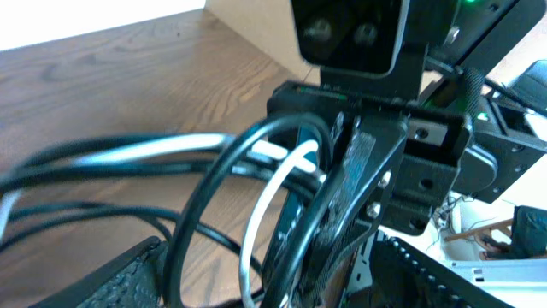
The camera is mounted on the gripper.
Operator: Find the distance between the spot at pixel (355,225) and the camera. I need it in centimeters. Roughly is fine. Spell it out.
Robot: Thirteen centimetres
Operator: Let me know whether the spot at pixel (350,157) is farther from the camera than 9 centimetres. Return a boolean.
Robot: True
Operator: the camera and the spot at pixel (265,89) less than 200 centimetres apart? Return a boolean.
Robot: True
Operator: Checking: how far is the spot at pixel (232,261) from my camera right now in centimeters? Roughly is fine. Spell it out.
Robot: Forty-four centimetres
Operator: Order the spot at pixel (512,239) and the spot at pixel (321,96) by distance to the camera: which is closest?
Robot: The spot at pixel (321,96)
